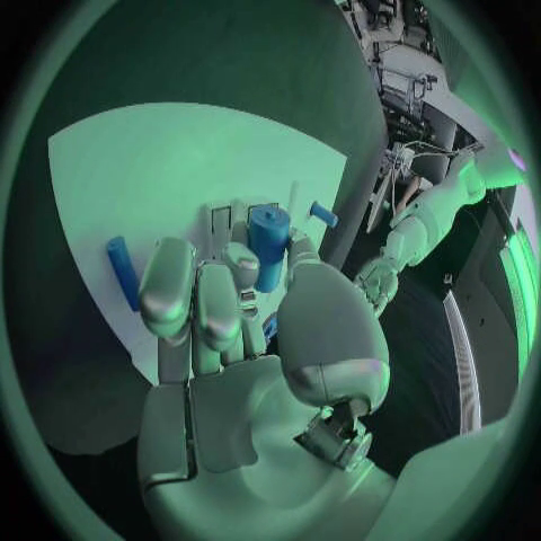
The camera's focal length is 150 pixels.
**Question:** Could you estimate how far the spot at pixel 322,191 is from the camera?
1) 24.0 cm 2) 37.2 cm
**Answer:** 1) 24.0 cm

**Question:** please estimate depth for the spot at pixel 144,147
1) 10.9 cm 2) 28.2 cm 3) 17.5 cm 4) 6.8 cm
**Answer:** 4) 6.8 cm

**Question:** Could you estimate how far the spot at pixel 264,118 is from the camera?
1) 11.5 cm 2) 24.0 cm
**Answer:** 1) 11.5 cm

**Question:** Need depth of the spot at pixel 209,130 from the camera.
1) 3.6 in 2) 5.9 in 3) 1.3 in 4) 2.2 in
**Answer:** 1) 3.6 in

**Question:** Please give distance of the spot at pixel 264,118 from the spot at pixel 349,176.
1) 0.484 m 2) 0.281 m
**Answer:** 2) 0.281 m

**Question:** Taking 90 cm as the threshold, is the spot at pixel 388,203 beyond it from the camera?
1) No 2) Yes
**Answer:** 2) Yes

